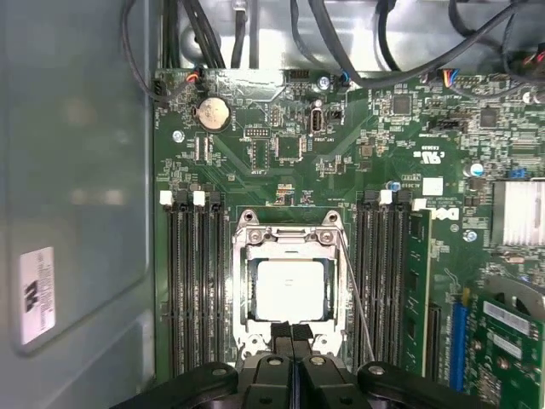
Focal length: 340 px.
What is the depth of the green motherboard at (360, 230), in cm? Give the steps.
Actual size ≈ 23.5 cm
Opposite edges: (155, 225), (508, 234)
Apparent size = √((508 − 155)² + (234 − 225)²) = 353 px
Distance from the camera = focal length × actual size ÷ apparent size = 340 × 23.5 ÷ 353 = 22.6 cm
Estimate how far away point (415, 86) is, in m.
0.22
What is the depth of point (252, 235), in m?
0.22
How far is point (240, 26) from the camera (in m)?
0.23
